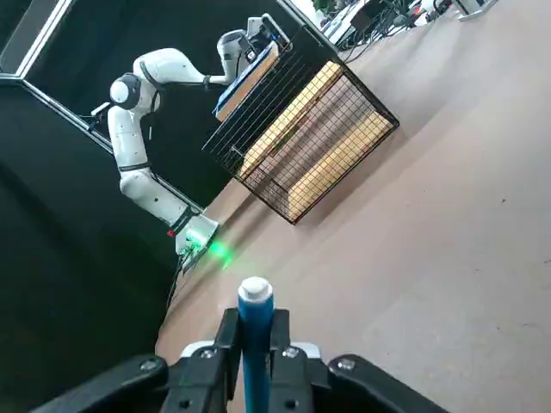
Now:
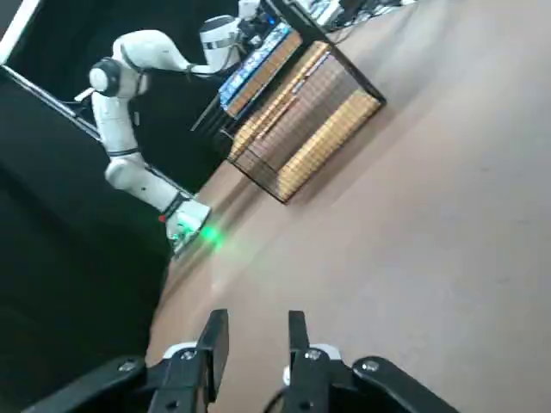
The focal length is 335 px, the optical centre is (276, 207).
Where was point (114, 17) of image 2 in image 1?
[131, 35]
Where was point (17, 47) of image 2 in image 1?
[37, 62]
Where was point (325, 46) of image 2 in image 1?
[337, 66]
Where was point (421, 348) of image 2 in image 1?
[438, 390]
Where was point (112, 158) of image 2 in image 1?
[123, 173]
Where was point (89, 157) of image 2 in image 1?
[100, 170]
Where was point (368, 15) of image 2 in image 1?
[381, 35]
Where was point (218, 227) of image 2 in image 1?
[226, 244]
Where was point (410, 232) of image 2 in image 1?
[424, 262]
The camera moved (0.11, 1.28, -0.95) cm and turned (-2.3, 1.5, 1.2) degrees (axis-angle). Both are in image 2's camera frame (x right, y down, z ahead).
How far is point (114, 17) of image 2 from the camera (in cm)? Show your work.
In image 1: (131, 35)
Lens distortion: small
Corrected for the turn = (131, 35) rotated by (2.3, -1.5, -1.2) degrees = (113, 19)
Shift in y = 19 - 17 = 2 px, too small to triangulate
Depth by eye ~ 151.0 cm
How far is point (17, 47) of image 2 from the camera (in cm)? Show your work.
In image 1: (37, 62)
Lens distortion: small
Corrected for the turn = (37, 62) rotated by (2.3, -1.5, -1.2) degrees = (16, 48)
Shift in x = 16 - 17 = -1 px, too small to triangulate
Depth by eye ~ 150.0 cm
